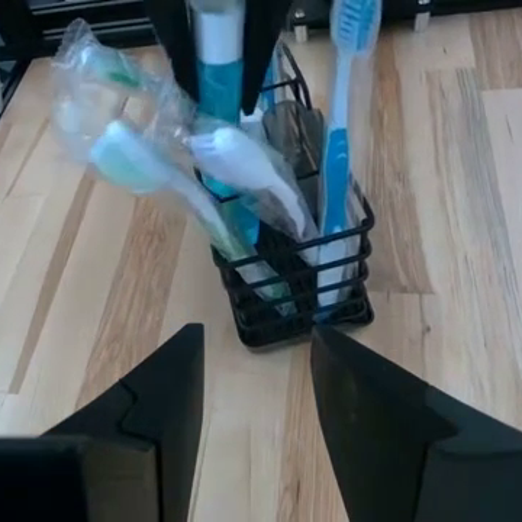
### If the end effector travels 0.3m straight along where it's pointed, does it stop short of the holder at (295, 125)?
no

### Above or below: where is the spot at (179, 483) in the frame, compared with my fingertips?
below

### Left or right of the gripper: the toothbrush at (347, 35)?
right

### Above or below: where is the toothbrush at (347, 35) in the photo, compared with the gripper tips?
above

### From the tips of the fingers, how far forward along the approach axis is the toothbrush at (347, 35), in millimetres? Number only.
99

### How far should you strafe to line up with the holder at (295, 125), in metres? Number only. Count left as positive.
-0.034

